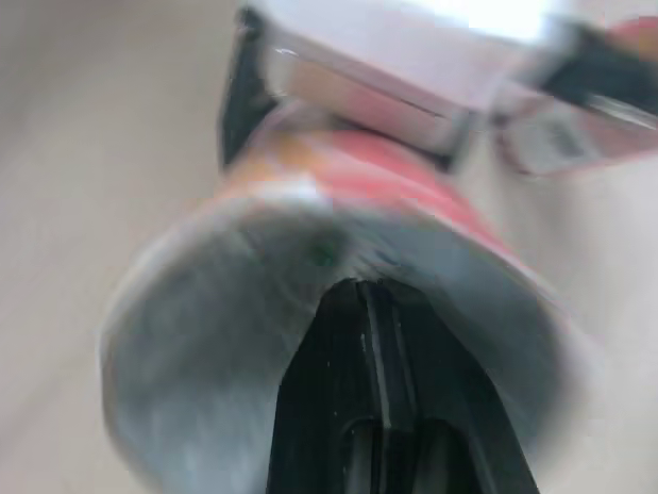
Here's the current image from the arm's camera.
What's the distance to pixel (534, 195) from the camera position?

0.290 m

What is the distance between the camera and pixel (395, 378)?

0.061 m

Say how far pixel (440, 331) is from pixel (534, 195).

0.258 m

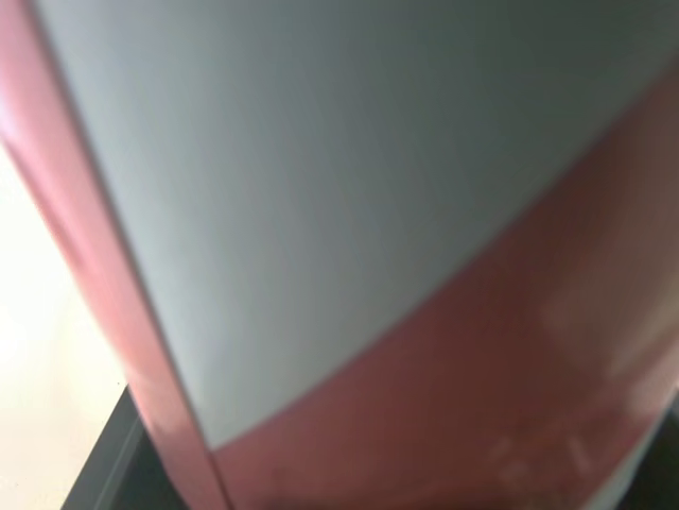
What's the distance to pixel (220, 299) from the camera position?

0.048 m

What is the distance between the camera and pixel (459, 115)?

0.042 m

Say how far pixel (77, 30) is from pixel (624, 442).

0.086 m

